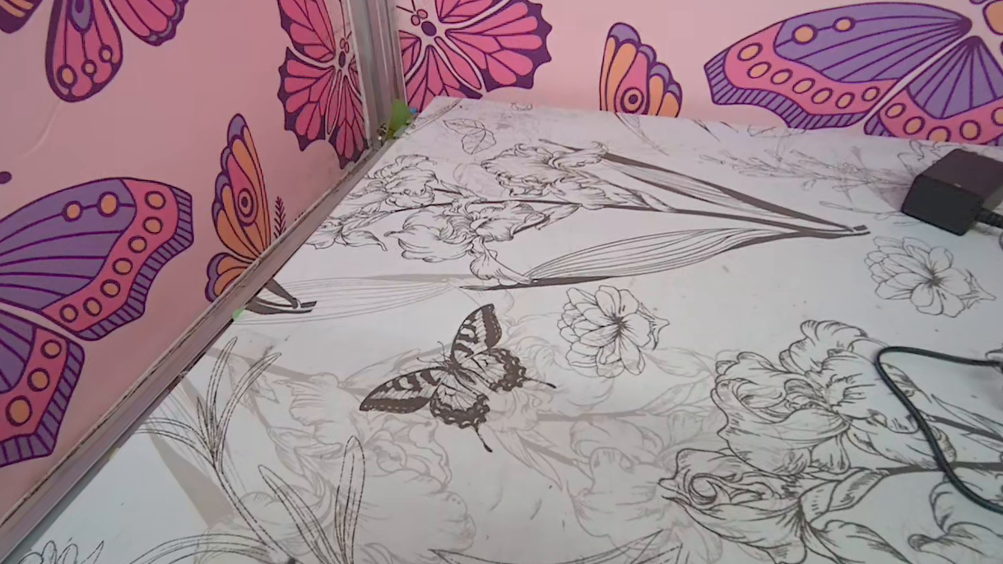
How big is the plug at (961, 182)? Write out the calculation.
Real size ≈ 5.2 cm
Endpoints: (943, 229), (974, 152)
Size in the image = √((974 − 943)² + (229 − 152)²) = 83 px
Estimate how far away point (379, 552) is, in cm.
21.2
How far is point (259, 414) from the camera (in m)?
0.266
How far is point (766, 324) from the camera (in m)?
0.284
